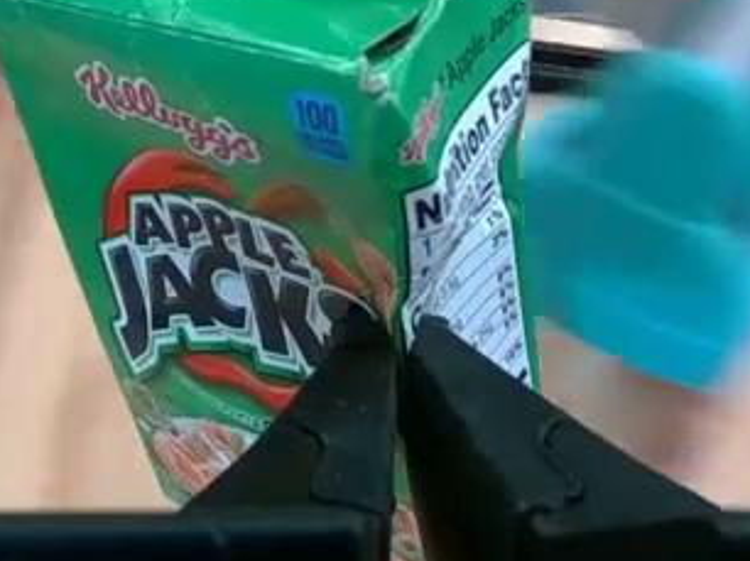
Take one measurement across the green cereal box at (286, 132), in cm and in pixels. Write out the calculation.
Actual size: about 7.5 cm
Edge pixels: (55, 210), (527, 52)
Size in the image = sqrt((527 - 55)^2 + (210 - 52)^2) = 498 px
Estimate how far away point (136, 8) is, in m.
0.099
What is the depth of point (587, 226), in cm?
18.1
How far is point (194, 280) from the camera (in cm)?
11.8
